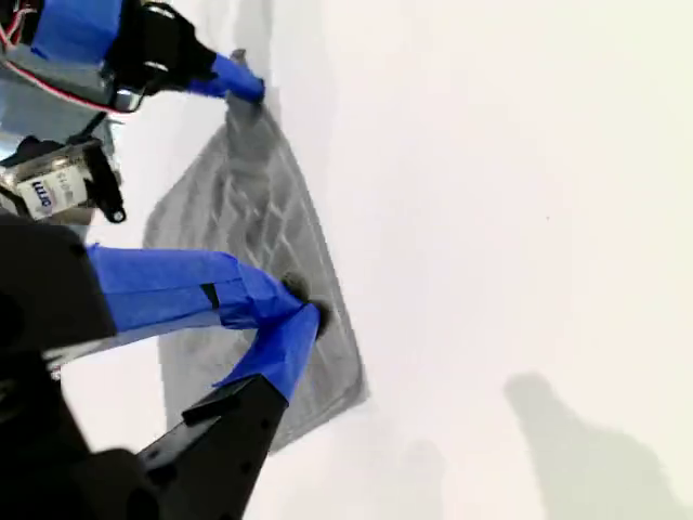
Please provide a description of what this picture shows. Robotic grippers with blue-covered fingers are handling a grey cloth on a white surface.
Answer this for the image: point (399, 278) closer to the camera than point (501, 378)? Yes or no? no
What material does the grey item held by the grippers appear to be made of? It appears to be made of fabric.
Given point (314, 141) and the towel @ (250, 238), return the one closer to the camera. point (314, 141)
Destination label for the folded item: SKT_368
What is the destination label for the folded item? SKT_368
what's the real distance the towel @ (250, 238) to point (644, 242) 279 mm
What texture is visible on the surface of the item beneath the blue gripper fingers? Its surface shows wrinkles and creases.
